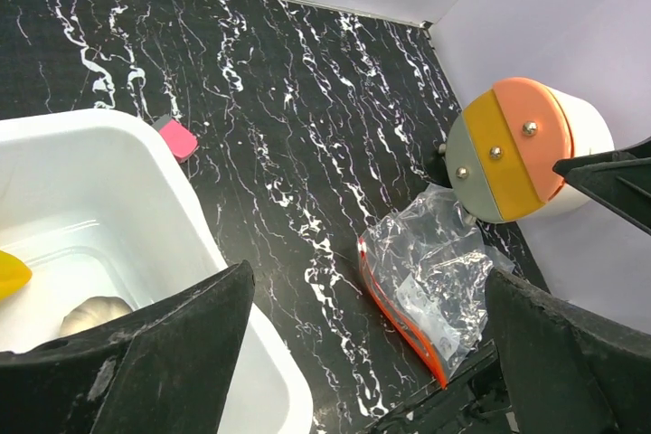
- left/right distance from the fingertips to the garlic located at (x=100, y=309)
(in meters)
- Left: 0.248 meters.
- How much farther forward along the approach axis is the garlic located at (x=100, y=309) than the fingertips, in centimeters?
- 8.2 centimeters.
